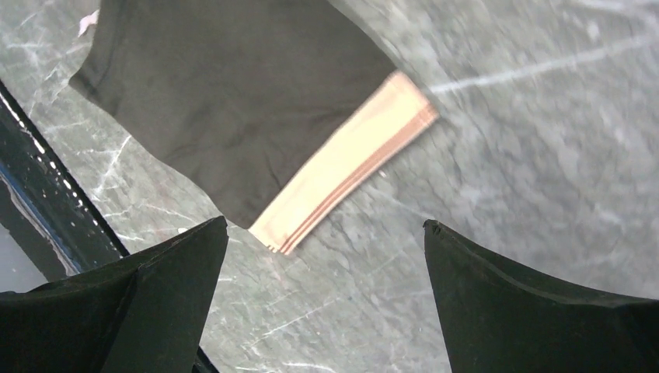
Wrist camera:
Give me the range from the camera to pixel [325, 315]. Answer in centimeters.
27.8
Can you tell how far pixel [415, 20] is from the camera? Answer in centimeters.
19.4
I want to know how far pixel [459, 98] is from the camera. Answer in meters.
0.201
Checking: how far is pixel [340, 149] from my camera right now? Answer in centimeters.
22.7
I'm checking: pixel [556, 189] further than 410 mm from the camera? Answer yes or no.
No.
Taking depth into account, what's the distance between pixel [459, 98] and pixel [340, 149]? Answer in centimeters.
8.0
